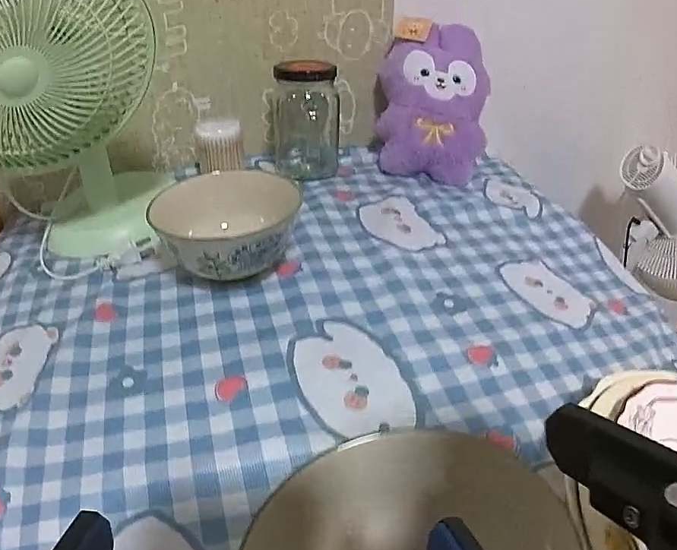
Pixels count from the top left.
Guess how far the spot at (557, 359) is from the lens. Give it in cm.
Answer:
I'd estimate 34.5 cm.
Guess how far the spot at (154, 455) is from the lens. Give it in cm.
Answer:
I'd estimate 25.4 cm.
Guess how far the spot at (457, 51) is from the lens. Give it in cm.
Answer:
I'd estimate 54.4 cm.
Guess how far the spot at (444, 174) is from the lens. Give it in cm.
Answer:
I'd estimate 57.6 cm.
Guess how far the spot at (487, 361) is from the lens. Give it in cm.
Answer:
I'd estimate 33.5 cm.
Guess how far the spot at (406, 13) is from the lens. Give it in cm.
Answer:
I'd estimate 56.2 cm.
